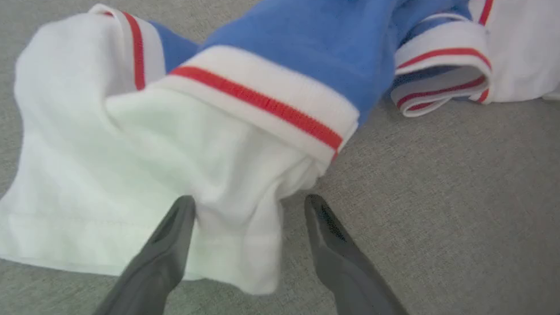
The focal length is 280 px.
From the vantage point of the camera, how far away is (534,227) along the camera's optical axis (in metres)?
0.159

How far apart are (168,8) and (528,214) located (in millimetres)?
253

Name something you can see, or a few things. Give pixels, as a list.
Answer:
- garment (308,22)

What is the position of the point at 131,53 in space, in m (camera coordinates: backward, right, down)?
(-0.119, -0.063, -0.044)

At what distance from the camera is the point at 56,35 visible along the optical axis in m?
0.114

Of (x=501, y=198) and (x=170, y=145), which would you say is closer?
(x=170, y=145)

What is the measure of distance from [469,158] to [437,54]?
0.080m

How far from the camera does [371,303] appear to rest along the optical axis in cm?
6.3

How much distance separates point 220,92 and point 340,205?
88mm

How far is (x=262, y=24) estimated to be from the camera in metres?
0.100

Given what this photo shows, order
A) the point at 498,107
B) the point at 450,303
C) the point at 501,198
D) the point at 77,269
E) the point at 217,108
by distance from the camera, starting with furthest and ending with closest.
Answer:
the point at 498,107 > the point at 501,198 > the point at 450,303 > the point at 77,269 > the point at 217,108

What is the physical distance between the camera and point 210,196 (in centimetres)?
10.2

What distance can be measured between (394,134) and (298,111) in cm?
10.0

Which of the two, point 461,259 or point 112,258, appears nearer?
point 112,258

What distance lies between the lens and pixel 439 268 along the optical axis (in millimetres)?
140

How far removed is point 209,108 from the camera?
0.090 meters

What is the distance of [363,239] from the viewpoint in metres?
0.140

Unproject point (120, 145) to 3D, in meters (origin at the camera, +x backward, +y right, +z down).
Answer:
(-0.105, -0.061, -0.005)
